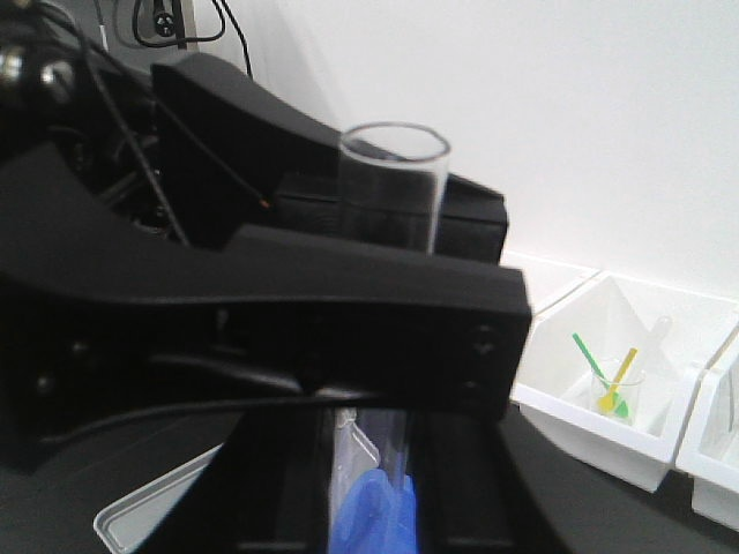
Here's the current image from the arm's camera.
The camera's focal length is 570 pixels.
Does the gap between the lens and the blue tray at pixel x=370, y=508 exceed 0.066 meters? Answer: Yes
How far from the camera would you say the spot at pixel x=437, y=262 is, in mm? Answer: Approximately 79 millimeters
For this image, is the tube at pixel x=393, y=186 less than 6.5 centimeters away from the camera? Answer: No
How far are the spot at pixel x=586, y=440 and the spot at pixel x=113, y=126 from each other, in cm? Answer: Approximately 49.2 centimeters
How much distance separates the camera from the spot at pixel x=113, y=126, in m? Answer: Approximately 0.167 meters
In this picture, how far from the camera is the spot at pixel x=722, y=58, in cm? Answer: Approximately 56.6 centimeters
